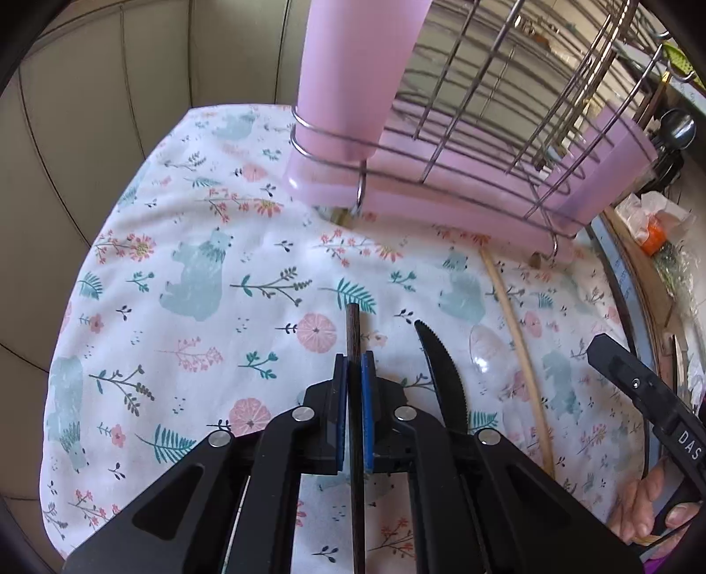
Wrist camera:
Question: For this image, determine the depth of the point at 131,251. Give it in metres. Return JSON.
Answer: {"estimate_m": 0.131}

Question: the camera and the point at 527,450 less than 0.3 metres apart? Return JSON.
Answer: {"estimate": true}

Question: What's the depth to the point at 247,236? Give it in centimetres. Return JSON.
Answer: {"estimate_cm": 15.9}

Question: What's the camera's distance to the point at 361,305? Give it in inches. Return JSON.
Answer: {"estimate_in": 6.0}

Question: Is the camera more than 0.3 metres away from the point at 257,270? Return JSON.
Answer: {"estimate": false}

